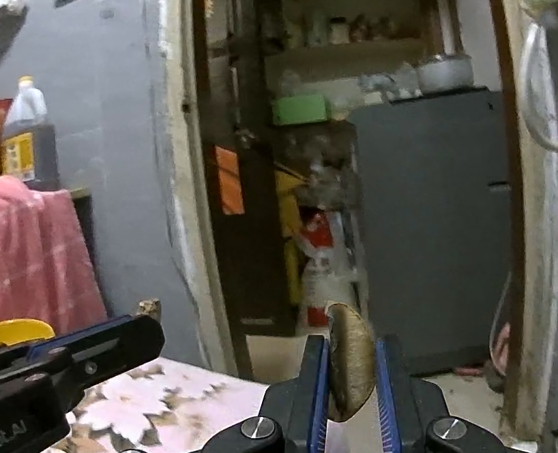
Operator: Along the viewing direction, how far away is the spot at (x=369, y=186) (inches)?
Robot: 43.1 in
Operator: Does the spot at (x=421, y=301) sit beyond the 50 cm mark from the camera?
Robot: yes
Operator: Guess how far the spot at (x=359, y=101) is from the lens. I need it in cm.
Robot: 196.0 cm
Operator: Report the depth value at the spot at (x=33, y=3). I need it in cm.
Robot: 80.1 cm
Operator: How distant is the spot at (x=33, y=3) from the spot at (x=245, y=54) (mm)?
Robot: 894 mm
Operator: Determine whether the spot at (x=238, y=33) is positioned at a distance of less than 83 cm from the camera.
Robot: no
